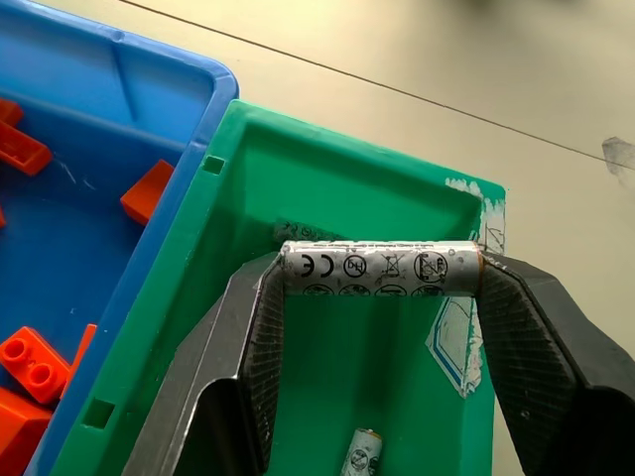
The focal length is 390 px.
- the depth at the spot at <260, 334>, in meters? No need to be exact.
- 0.07 m from the camera.
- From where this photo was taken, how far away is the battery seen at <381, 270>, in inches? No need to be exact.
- 4 in from the camera.
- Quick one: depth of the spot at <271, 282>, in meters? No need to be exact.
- The depth is 0.08 m.
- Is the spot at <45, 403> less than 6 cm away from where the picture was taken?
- No
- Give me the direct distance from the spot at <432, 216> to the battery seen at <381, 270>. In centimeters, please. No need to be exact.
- It's about 8 cm.
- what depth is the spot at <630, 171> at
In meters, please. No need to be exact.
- About 0.31 m from the camera.
